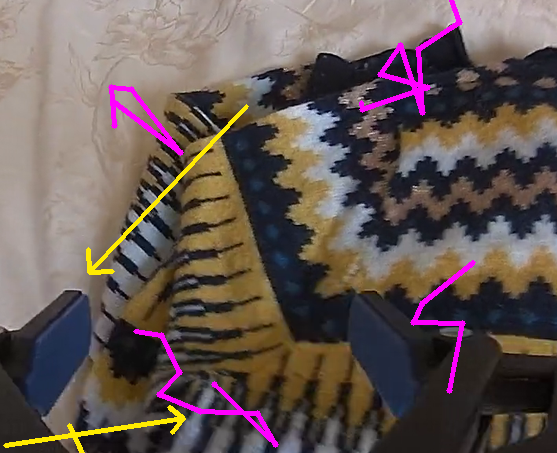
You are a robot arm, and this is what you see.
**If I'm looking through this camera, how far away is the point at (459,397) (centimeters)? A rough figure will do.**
8

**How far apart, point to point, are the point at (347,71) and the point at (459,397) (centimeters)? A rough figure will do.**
25

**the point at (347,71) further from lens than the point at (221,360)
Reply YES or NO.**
YES

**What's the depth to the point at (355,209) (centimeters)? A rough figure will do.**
25

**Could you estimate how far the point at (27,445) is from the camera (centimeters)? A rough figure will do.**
6

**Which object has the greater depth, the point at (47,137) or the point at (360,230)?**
point at (47,137)

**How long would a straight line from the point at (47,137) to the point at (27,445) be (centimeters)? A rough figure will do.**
30

